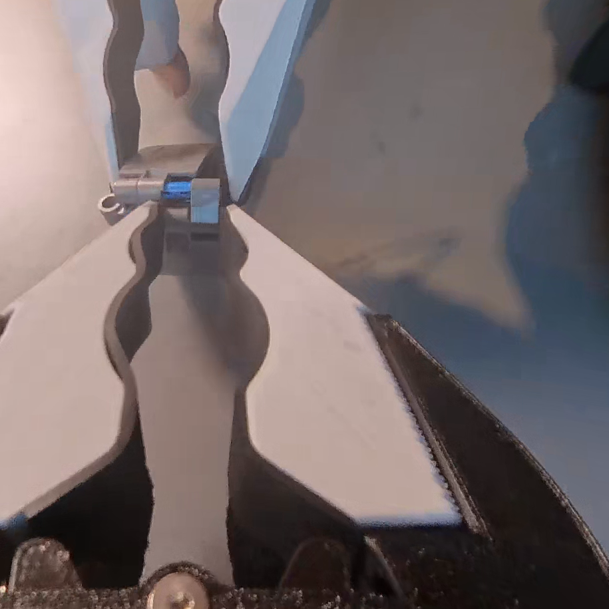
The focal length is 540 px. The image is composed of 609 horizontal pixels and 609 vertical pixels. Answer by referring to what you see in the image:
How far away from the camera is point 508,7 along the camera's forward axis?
23.7 centimetres

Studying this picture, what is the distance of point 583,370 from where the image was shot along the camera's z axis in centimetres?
18.4

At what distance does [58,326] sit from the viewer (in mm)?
86

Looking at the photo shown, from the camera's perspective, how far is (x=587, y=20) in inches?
9.24

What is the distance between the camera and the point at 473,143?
0.694 feet

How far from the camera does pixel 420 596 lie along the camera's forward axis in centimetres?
6.3
